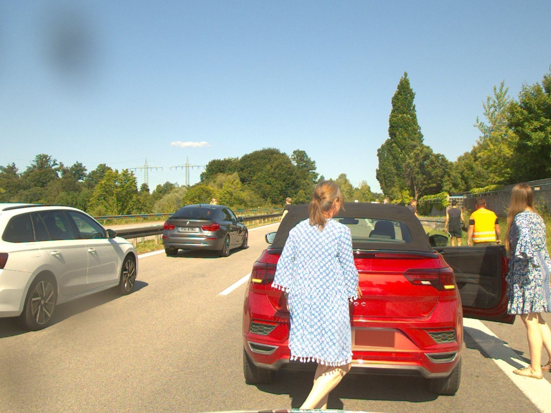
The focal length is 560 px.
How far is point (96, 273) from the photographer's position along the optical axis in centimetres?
807

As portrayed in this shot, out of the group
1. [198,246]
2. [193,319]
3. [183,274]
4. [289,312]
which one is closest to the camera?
[289,312]

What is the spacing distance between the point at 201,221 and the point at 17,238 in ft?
30.4

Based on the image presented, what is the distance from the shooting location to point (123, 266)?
8976 millimetres

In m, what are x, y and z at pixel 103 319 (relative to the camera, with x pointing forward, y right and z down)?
(7.26, -2.25, 1.41)

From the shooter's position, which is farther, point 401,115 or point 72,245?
point 401,115

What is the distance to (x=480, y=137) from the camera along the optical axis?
39017 millimetres

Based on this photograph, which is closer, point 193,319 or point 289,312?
point 289,312

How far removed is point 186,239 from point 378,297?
11794 mm

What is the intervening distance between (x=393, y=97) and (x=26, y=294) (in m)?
58.9

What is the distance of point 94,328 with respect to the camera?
22.3ft

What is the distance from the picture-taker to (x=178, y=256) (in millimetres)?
15832

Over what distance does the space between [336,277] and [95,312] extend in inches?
204

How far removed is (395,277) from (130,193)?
239 ft

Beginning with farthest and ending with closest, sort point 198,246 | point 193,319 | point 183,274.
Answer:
point 198,246 → point 183,274 → point 193,319

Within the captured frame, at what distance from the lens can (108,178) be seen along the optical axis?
7072 cm

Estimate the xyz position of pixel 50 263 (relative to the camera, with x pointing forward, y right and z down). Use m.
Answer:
(6.85, -2.77, 0.67)

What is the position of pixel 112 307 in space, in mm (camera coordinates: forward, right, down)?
(8132, -2383, 1412)

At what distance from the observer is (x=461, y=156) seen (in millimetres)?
50950

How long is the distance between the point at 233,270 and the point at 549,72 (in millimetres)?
20998

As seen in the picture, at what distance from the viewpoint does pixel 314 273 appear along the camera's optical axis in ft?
11.7

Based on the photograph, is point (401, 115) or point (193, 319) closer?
point (193, 319)

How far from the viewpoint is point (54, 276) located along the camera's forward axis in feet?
23.1
